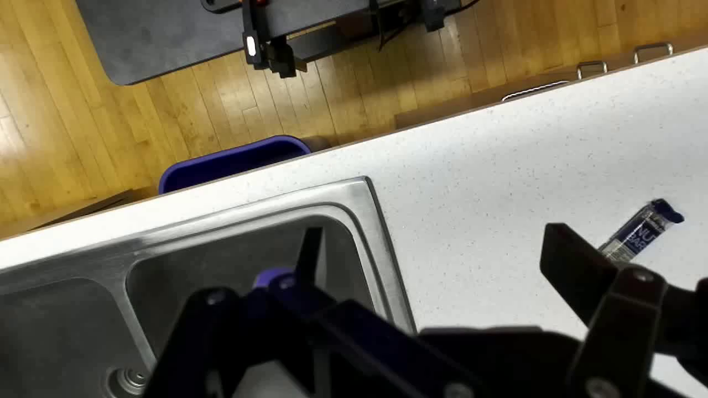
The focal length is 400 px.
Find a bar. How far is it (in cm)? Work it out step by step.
Position in the image: (641, 231)
Edge pixels: (630, 219), (649, 244)
Size in pixels = √((649 - 630)² + (244 - 219)²) = 31 px
Actual size ≈ 3.7 cm
Depth = focal length × actual size / size in pixels = 400 × 3.7 / 31 = 47.7 cm
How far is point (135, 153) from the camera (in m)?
1.46
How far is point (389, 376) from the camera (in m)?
0.07
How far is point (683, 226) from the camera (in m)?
0.52
